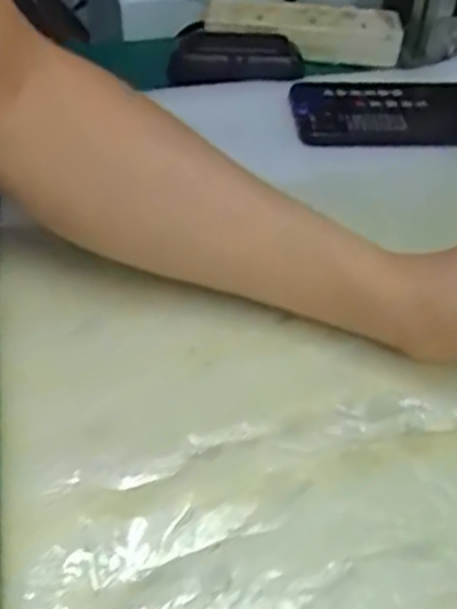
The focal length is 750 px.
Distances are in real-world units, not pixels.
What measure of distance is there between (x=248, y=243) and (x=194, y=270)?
0.04m

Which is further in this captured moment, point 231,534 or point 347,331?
point 347,331

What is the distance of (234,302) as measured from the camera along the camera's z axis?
1.397ft

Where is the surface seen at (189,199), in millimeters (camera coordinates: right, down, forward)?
(-21, -55, 402)

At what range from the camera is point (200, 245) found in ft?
1.35

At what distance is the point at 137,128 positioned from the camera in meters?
0.40

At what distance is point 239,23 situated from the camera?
0.66 metres

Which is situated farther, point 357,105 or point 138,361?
point 357,105

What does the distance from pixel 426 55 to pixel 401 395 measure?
0.43m

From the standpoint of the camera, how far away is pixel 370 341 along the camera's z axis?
40.7 centimetres

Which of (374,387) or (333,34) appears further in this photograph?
(333,34)

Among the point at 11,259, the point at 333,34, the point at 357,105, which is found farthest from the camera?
the point at 333,34

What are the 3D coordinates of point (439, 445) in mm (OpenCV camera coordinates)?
(107, 72, 378)

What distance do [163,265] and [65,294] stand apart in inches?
2.47

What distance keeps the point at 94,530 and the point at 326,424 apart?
12.8 centimetres

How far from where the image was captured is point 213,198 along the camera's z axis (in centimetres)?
40.0

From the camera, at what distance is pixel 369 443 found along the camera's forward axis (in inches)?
14.83

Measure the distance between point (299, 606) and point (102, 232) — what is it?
0.22 metres

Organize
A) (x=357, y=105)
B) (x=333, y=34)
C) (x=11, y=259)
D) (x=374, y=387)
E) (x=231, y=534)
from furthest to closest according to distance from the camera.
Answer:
(x=333, y=34) > (x=357, y=105) > (x=11, y=259) > (x=374, y=387) > (x=231, y=534)

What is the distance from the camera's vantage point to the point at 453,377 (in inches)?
15.99

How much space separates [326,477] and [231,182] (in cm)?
15.8

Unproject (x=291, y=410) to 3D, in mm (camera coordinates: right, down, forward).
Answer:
(33, 55, 385)

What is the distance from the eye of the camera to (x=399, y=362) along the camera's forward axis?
0.40 m
